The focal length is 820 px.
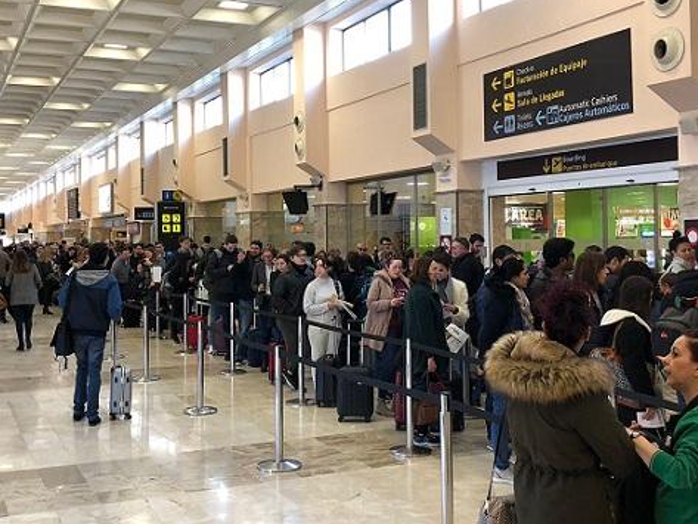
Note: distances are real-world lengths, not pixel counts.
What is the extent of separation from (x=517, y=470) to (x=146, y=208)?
2500cm

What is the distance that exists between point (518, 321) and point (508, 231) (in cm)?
726

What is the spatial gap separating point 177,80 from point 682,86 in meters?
17.0

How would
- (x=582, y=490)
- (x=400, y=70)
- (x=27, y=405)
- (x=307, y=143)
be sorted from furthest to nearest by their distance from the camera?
(x=307, y=143), (x=400, y=70), (x=27, y=405), (x=582, y=490)

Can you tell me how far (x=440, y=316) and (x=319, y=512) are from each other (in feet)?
7.51

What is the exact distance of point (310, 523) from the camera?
525 centimetres

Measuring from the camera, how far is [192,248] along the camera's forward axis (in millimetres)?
16813

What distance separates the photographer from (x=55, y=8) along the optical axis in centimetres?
1542

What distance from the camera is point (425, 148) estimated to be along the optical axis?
1406 cm

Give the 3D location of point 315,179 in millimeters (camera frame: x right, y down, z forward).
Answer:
(-757, -1833, 18168)

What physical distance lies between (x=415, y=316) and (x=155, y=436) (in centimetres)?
273

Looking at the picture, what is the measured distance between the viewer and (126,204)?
105ft

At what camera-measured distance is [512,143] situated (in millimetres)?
12442

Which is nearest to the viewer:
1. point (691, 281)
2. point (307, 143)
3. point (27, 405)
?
point (691, 281)

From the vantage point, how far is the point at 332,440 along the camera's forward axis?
7.47 m

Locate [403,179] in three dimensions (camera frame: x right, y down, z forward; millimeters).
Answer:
(1062, -1614, 16063)

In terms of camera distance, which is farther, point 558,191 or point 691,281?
point 558,191

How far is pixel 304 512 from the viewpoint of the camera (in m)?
5.46

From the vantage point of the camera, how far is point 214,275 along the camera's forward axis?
497 inches

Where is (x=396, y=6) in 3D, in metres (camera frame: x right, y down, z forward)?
(0.88, -4.80, 15.46)

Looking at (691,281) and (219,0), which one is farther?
(219,0)

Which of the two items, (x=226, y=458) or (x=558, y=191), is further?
(x=558, y=191)

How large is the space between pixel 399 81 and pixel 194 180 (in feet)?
38.8
